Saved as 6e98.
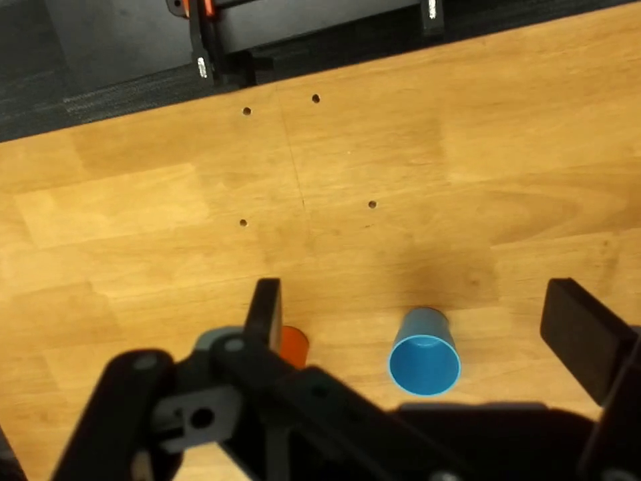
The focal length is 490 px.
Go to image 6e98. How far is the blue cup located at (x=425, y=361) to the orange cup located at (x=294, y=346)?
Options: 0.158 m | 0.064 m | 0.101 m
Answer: 0.158 m
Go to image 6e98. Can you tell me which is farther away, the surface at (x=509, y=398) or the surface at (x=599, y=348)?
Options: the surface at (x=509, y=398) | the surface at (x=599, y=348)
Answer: the surface at (x=509, y=398)
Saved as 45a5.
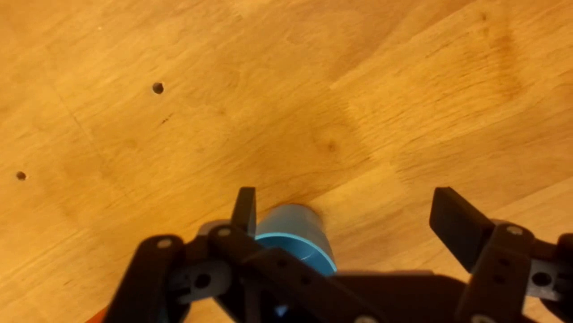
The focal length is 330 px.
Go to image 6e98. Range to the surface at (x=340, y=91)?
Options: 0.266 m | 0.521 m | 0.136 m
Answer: 0.521 m
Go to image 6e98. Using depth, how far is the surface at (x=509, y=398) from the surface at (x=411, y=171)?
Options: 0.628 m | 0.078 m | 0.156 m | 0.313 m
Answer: 0.313 m
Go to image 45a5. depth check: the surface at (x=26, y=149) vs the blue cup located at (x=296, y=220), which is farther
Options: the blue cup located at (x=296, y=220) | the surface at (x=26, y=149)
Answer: the surface at (x=26, y=149)
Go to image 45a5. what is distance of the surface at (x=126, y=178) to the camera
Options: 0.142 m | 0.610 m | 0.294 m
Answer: 0.294 m
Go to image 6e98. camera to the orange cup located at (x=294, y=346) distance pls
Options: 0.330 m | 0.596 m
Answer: 0.596 m
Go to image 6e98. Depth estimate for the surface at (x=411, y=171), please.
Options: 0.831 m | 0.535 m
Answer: 0.535 m
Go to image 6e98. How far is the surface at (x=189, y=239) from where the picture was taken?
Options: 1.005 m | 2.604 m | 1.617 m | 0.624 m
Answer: 0.624 m
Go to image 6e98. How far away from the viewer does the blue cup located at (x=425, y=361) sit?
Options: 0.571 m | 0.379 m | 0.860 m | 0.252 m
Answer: 0.571 m
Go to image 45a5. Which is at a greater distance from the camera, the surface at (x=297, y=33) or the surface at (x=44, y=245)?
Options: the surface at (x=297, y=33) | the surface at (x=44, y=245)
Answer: the surface at (x=44, y=245)
